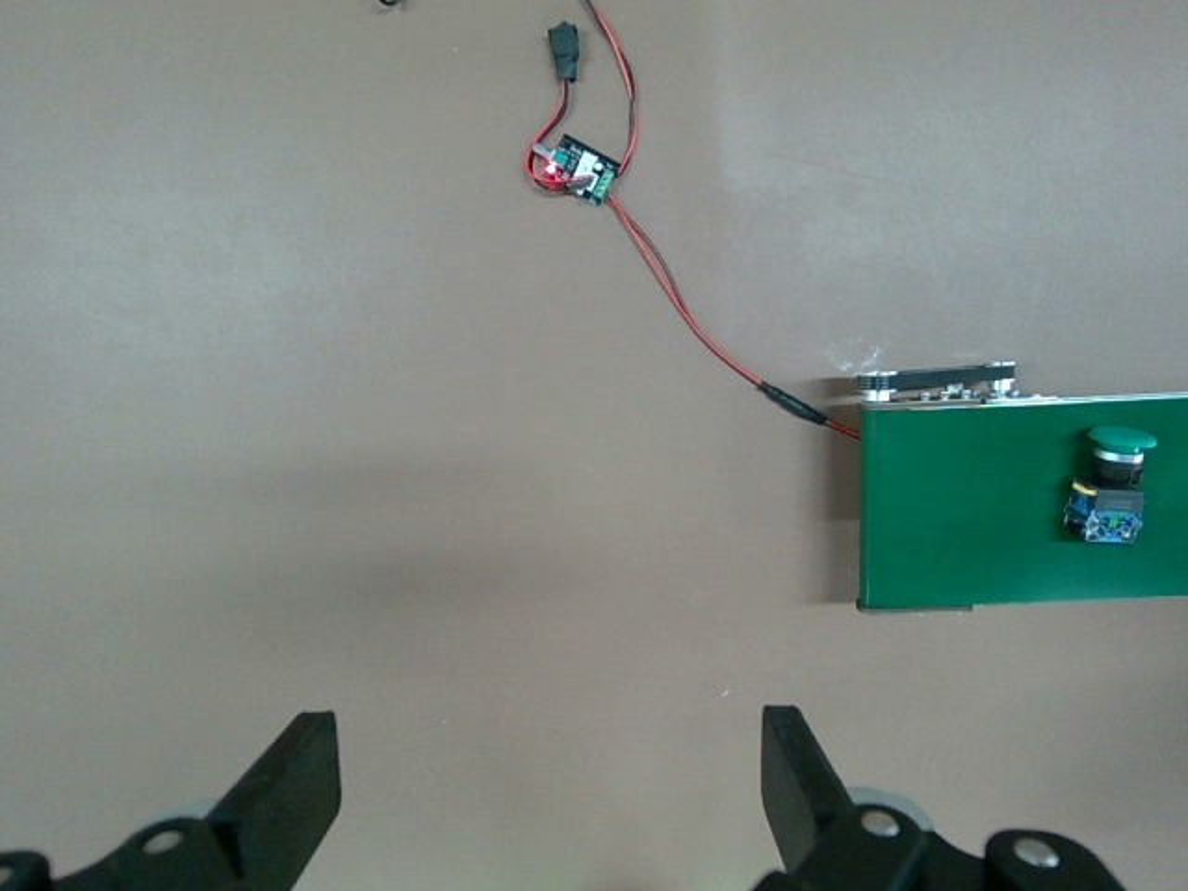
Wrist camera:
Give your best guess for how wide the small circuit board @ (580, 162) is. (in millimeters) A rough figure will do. Approximately 34mm
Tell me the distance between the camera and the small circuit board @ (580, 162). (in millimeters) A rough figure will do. Approximately 542mm
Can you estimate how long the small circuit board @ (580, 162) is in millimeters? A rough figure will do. Approximately 50mm
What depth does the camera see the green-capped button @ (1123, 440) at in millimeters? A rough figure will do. Approximately 486mm
